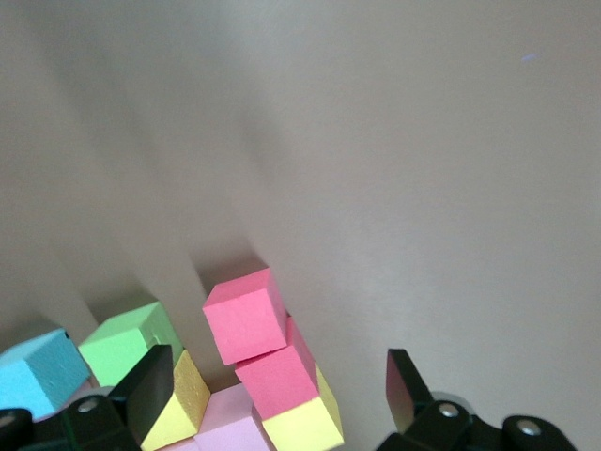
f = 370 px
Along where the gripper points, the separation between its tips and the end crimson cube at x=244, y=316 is 5.7 inches.
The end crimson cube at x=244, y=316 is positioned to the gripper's left.
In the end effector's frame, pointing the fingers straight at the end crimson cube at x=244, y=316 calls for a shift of 1.6 inches left and 1.0 inches down.
